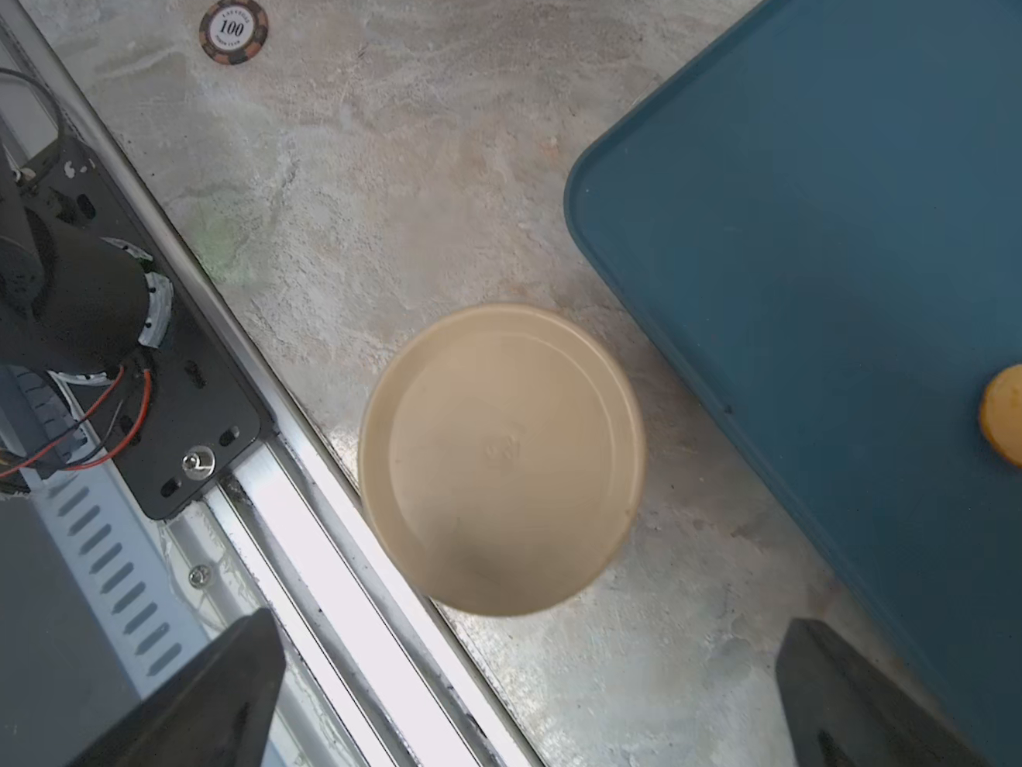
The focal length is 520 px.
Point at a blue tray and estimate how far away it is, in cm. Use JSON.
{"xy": [934, 184], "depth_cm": 25.4}
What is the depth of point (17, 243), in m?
0.18
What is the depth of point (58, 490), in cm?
26.7
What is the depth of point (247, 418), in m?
0.26
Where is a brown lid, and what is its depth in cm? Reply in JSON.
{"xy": [500, 437], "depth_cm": 14.8}
